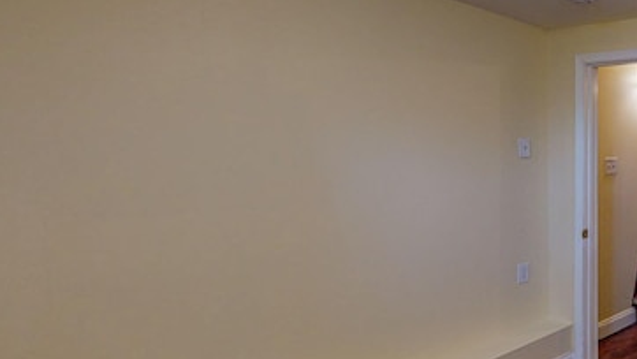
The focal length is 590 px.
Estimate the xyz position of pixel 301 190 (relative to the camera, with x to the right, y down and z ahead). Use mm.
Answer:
(-63, 52, 2571)

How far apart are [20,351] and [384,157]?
1.67m

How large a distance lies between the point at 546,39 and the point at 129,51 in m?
2.71

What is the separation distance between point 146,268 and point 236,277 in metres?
0.35

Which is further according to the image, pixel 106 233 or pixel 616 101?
pixel 616 101

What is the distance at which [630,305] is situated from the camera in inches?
183

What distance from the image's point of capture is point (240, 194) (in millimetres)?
2401

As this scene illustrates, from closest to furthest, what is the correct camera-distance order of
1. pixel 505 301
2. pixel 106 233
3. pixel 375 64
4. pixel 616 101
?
1. pixel 106 233
2. pixel 375 64
3. pixel 505 301
4. pixel 616 101

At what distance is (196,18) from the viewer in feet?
7.62

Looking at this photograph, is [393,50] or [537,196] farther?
[537,196]

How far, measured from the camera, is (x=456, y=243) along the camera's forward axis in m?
3.21

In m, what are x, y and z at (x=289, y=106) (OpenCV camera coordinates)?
(-0.11, -0.30, 2.55)

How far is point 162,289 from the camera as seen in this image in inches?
87.4

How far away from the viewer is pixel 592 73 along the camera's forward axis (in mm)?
3621

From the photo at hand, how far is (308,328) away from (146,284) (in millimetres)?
734

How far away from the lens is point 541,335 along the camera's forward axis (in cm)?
343

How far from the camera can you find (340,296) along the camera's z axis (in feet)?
8.82

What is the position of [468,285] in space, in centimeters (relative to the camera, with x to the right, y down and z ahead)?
(86, 61, 328)

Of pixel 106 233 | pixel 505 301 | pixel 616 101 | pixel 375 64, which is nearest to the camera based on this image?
pixel 106 233

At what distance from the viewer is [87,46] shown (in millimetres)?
2099

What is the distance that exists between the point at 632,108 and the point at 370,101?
288cm

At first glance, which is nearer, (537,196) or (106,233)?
(106,233)

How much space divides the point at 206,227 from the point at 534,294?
236 cm
